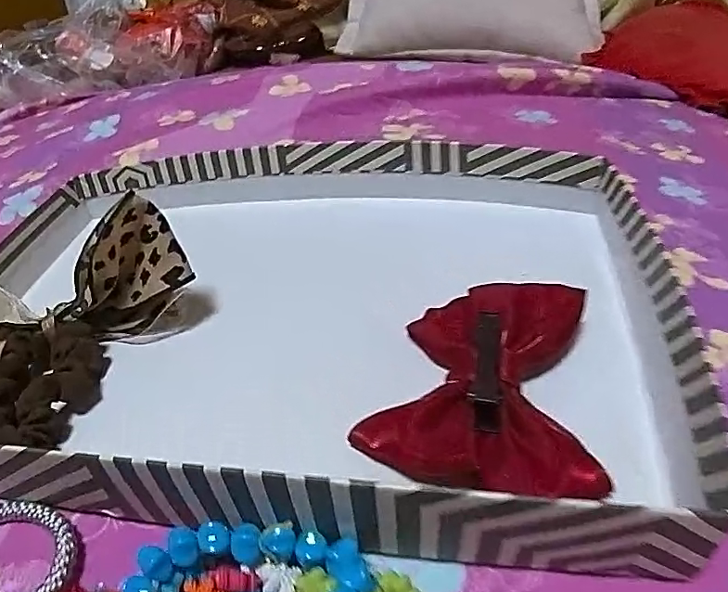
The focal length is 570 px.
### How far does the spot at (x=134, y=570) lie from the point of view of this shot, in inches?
5.8 inches

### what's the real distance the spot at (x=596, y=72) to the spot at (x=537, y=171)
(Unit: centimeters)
32.8 centimeters

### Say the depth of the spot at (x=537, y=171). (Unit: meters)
0.302 meters

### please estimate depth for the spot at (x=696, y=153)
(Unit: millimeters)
422 millimeters

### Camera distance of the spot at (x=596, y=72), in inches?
21.1 inches

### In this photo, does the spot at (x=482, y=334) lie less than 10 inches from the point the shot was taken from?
yes

